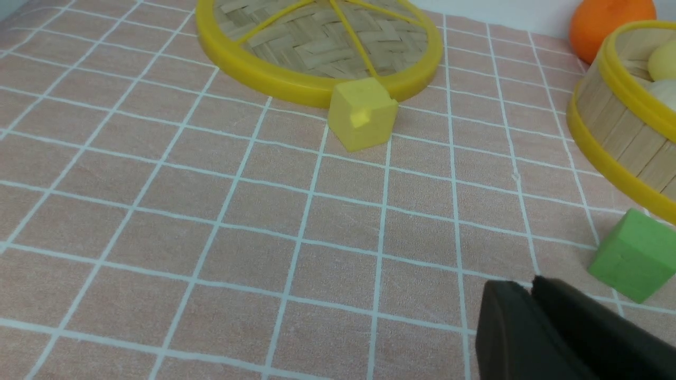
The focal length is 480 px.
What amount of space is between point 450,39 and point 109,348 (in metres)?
0.43

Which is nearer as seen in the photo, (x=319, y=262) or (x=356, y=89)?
(x=319, y=262)

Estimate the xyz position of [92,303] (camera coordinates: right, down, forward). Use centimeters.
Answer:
(-12.2, 5.3, 23.5)

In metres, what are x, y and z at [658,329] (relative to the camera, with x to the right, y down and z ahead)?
(0.194, 0.081, 0.292)

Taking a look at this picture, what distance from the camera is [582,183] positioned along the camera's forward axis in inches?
14.99

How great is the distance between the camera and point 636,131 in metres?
0.35

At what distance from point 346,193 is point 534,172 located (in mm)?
160

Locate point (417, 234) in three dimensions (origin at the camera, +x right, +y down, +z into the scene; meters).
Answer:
(0.050, 0.025, 0.310)

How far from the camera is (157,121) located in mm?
343

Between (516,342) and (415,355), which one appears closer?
(516,342)

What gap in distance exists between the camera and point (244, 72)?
0.38 meters

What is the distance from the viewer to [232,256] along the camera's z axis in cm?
27.2

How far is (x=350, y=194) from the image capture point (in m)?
0.33

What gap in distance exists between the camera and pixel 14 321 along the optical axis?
22.1cm

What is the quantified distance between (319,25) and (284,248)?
23.2cm

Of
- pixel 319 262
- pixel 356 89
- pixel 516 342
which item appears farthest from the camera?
pixel 356 89

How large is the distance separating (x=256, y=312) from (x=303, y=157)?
5.14 inches

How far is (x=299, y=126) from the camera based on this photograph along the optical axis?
1.209ft

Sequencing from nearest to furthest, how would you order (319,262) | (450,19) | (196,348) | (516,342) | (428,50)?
(516,342) → (196,348) → (319,262) → (428,50) → (450,19)

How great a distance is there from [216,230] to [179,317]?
0.198 feet

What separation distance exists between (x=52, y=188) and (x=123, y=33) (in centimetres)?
18.9

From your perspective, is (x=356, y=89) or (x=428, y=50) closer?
(x=356, y=89)

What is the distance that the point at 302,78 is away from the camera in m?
0.37
